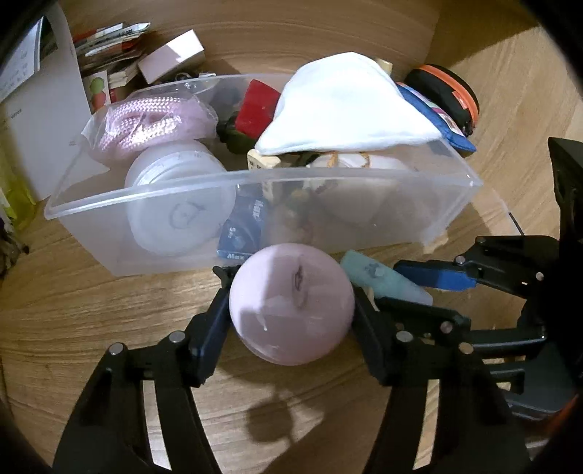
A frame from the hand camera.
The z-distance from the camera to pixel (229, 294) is 9.7 cm.
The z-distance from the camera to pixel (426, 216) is 13.5 cm.
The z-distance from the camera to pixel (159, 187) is 7.1 cm.
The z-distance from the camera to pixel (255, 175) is 8.0 cm.
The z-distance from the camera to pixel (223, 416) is 8.4 cm.
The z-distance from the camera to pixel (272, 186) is 8.5 cm.
